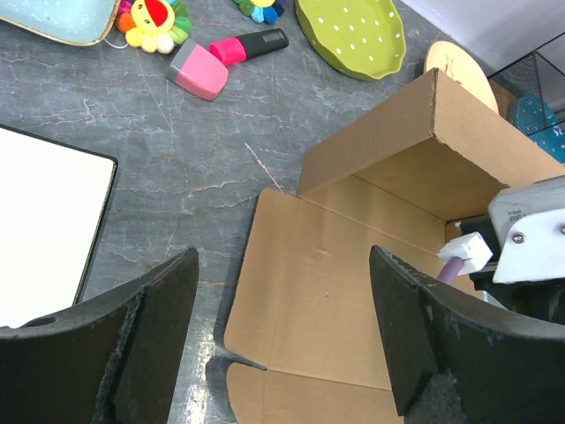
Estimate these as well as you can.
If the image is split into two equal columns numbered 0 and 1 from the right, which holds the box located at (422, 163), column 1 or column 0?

column 0

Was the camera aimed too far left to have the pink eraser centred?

no

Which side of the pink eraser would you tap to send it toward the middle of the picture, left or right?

left

